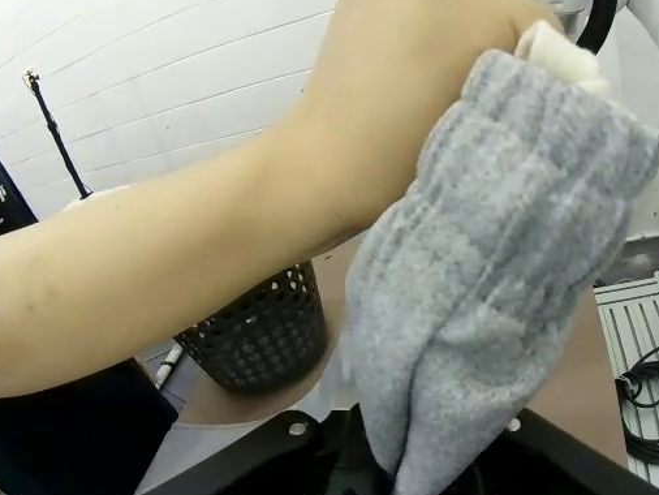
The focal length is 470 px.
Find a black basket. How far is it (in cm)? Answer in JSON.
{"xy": [265, 341], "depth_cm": 56.3}
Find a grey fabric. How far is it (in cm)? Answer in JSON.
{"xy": [468, 279], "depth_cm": 7.0}
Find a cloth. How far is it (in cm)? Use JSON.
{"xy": [70, 448], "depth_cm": 47.7}
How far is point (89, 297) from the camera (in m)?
0.18
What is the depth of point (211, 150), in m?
2.12
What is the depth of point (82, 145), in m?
2.33
